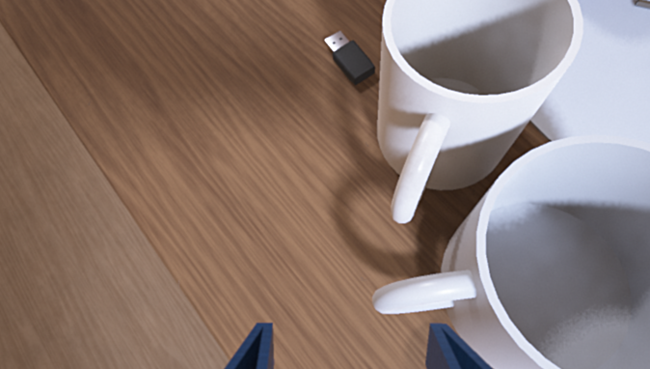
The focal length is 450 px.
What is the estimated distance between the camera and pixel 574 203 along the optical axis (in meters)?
0.22

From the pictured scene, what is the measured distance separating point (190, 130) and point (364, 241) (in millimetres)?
128

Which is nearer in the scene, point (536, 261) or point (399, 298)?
point (399, 298)

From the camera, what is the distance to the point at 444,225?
9.60 inches

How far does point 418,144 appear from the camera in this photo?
0.561 feet

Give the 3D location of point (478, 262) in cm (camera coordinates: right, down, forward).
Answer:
(5.3, 2.7, 15.7)

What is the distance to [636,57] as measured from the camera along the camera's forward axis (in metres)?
0.26

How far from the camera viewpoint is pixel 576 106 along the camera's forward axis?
0.26 metres

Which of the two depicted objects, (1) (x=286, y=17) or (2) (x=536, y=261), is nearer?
(2) (x=536, y=261)

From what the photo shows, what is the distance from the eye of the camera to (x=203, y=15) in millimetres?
306

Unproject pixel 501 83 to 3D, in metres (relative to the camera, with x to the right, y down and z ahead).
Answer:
(0.094, -0.054, 0.242)

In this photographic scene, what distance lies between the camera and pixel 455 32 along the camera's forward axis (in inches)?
9.02

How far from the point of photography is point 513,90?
0.23 m

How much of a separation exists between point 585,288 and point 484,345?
2.81 inches

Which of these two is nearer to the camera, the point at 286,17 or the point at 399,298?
the point at 399,298

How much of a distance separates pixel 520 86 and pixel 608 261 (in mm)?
96

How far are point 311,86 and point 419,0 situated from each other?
0.317ft

